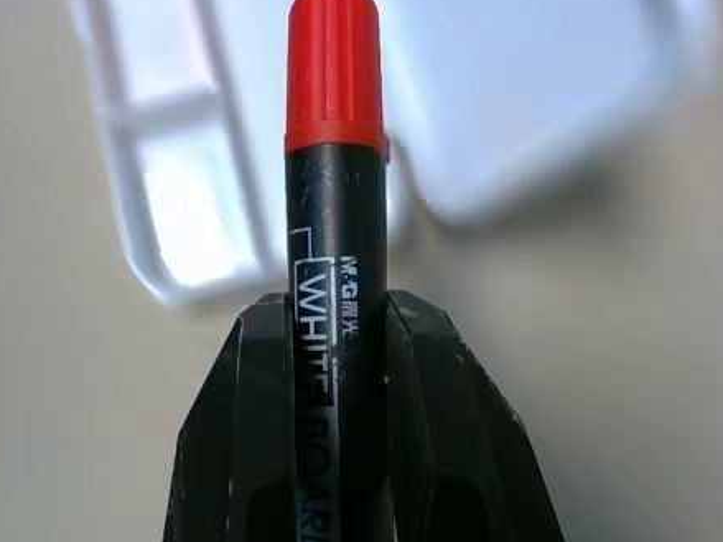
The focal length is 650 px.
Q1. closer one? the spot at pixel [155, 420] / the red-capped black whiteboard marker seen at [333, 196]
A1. the red-capped black whiteboard marker seen at [333, 196]

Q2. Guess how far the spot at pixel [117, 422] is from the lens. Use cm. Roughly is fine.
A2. 19cm

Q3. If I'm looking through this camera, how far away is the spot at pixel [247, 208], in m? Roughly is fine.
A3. 0.20m

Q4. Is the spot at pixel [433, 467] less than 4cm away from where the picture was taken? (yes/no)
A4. no

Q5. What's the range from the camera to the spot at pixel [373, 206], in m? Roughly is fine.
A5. 0.12m

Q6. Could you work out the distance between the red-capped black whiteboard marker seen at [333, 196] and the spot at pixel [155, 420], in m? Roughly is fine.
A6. 0.11m

